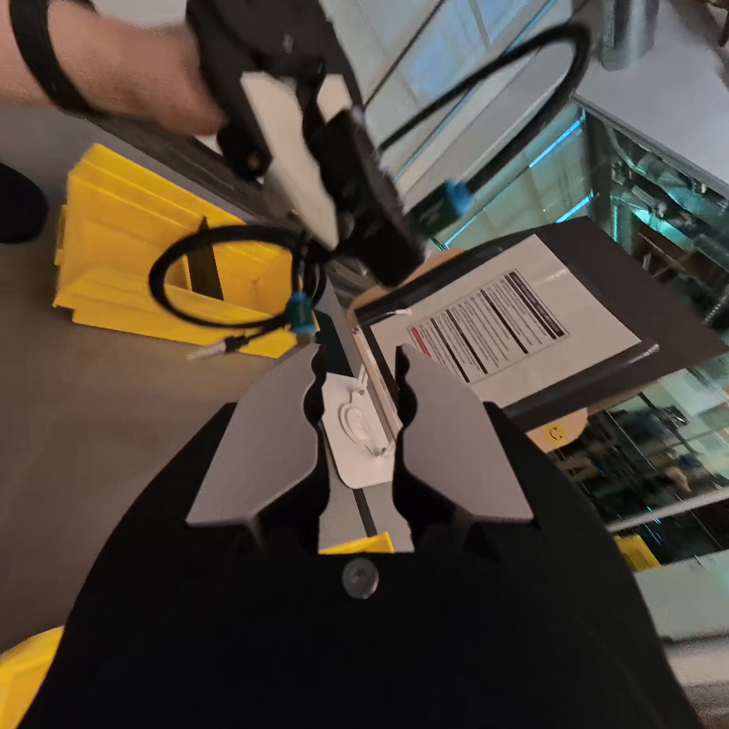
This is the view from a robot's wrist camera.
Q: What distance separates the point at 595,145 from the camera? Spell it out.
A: Three hundred seventy-eight centimetres
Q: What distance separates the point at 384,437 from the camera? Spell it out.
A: Sixty-two centimetres
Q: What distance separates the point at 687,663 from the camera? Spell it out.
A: Two hundred fifty-five centimetres
